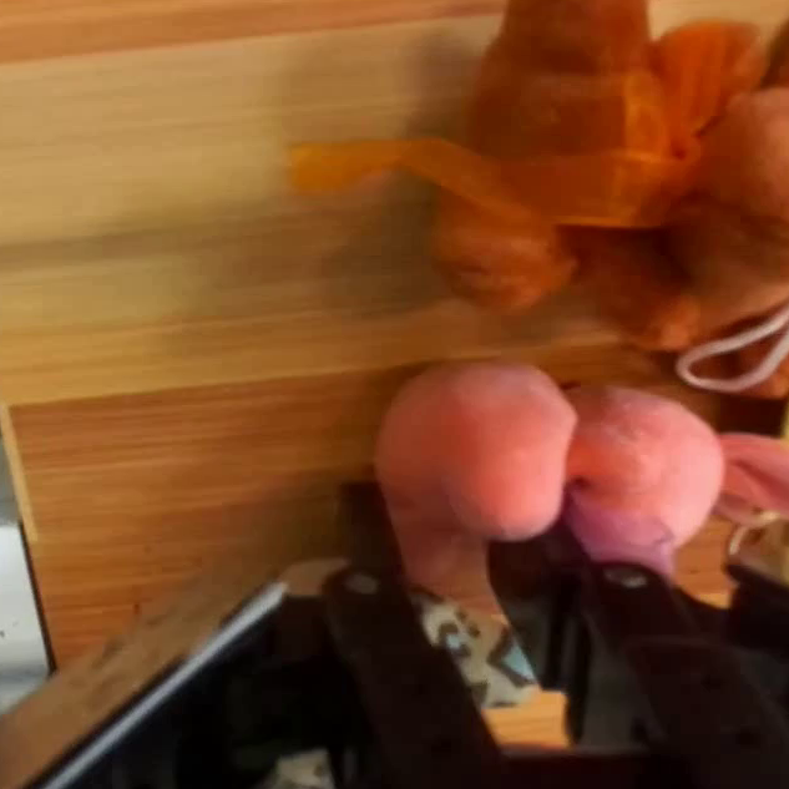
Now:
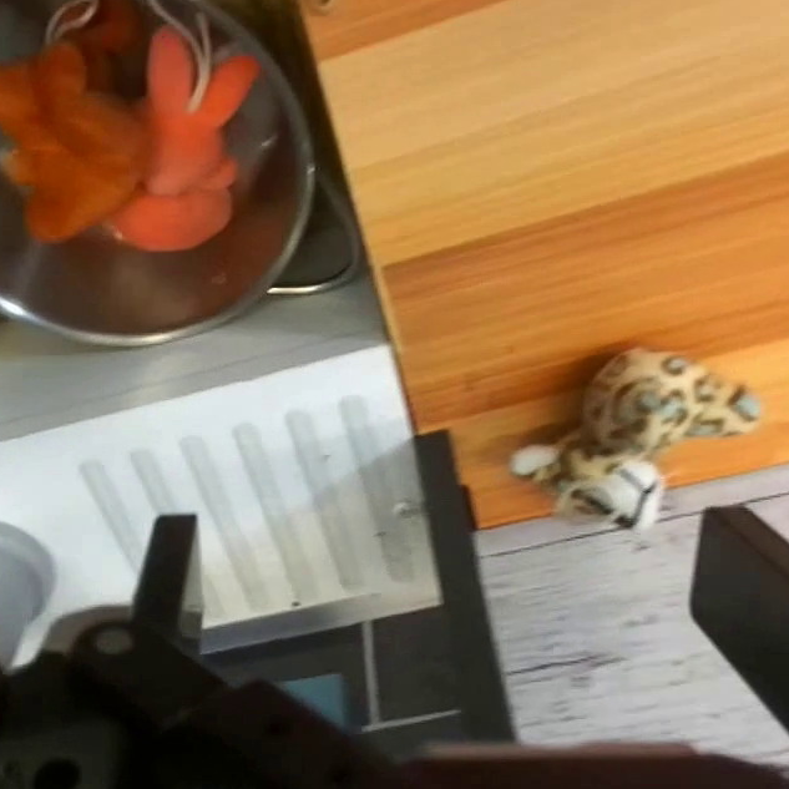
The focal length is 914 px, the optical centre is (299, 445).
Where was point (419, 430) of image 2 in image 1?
[57, 663]
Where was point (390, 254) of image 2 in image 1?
[23, 391]
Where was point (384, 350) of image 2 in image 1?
[11, 535]
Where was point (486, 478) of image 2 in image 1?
hidden
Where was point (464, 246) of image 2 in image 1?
[133, 397]
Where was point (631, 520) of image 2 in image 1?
out of view
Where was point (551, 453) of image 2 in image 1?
hidden
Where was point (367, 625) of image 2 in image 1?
out of view
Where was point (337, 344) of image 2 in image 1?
out of view
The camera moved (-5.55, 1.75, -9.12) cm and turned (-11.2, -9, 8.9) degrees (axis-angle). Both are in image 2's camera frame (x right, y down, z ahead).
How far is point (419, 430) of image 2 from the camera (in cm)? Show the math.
In image 1: (57, 663)
Lens distortion: small
Corrected for the turn = (57, 663) rotated by (11.2, 9, -8.9) degrees = (231, 499)
Parallax in x = 231 - 419 = -188 px
Pixels from centre = 231 - 299 = -68 px
Depth = (focal length * move right - pixels from centre * move ahead) / parallax = (914 * (-5.55) - (-68) * (-9.12)) / (-188) = (-5072.7 - 620.16) / (-188) = -5692.86 / (-188) = 30.3 cm
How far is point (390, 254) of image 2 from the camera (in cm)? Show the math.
In image 1: (23, 391)
Lens distortion: small
Corrected for the turn = (23, 391) rotated by (11.2, 9, -8.9) degrees = (150, 245)
Parallax in x = 150 - 390 = -240 px
Pixels from centre = 150 - 299 = -149 px
Depth = (focal length * move right - pixels from centre * move ahead) / parallax = (914 * (-5.55) - (-149) * (-9.12)) / (-240) = (-5072.7 - 1358.88) / (-240) = -6431.58 / (-240) = 26.8 cm
